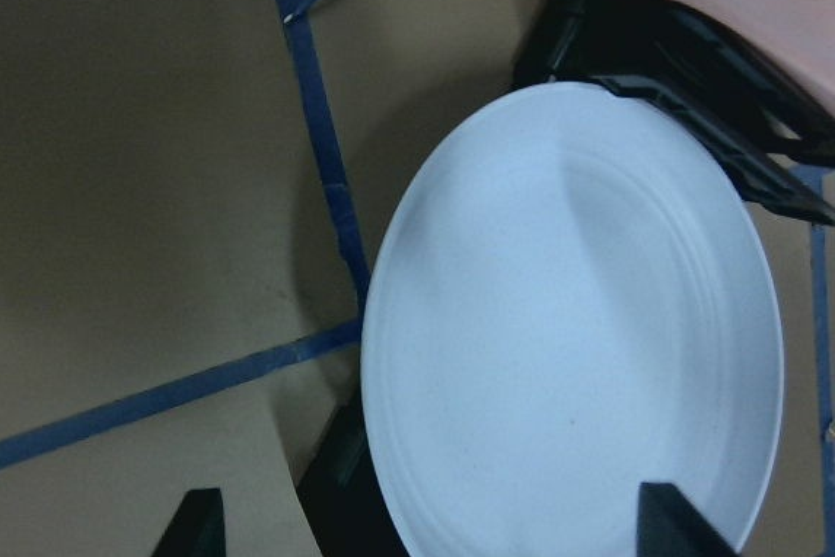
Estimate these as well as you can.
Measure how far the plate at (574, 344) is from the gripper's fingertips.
13.1 cm
